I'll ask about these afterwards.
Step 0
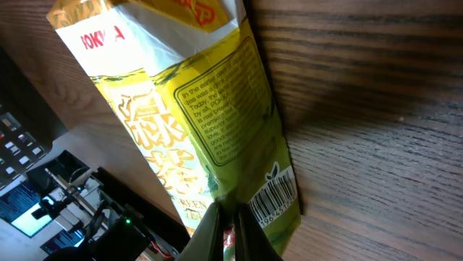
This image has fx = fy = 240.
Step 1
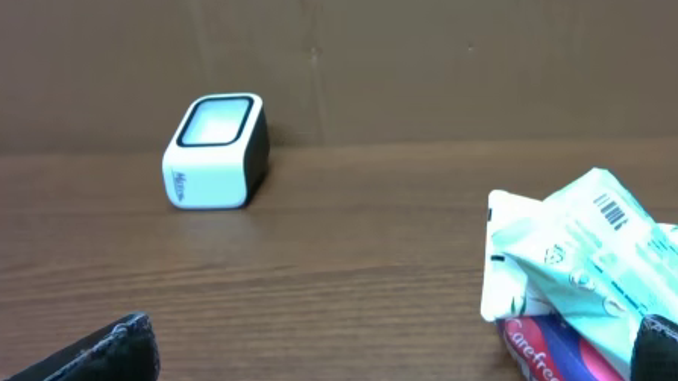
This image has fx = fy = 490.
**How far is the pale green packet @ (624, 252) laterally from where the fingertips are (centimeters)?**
right by 11.6

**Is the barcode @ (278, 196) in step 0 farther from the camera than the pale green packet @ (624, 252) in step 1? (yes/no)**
No.

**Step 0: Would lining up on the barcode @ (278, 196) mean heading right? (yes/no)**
Yes.

